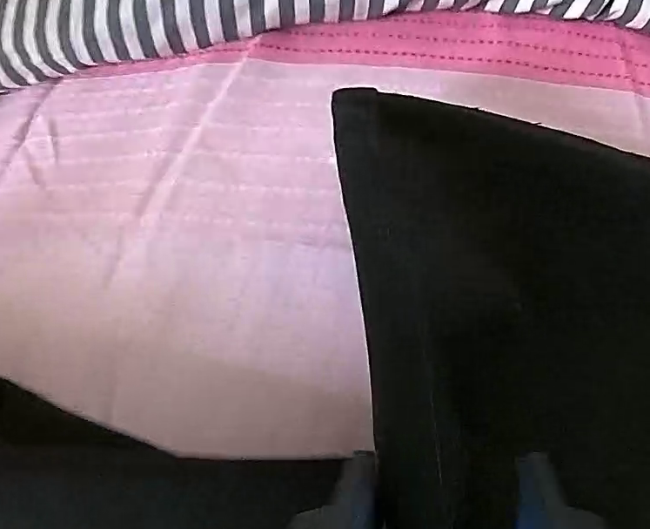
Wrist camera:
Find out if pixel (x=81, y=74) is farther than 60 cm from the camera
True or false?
False
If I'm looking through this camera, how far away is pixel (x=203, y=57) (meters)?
Its depth is about 0.318 m.
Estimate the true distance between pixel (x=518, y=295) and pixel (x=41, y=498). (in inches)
Approximately 6.7 in.
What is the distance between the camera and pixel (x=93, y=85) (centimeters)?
32.5 cm or so.
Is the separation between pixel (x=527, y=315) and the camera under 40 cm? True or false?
True
